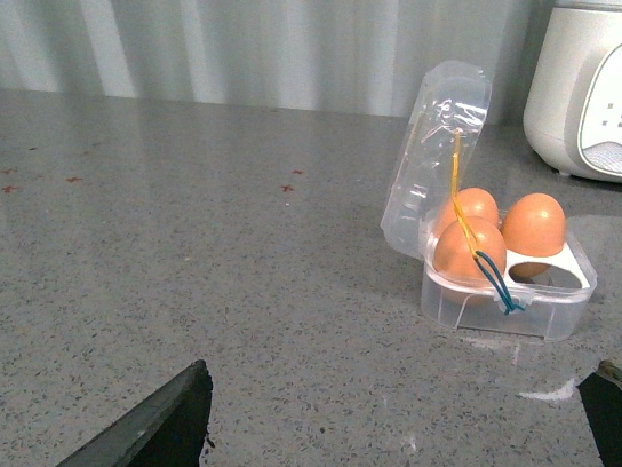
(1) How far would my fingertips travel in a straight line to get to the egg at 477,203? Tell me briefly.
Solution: Looks like 216 mm.
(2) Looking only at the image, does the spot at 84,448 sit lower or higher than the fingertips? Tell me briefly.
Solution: The spot at 84,448 is lower in the image.
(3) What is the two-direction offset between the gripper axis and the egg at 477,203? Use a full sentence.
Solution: Move the gripper 69 mm to the right and 34 mm down.
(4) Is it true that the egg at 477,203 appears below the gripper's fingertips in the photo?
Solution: No.
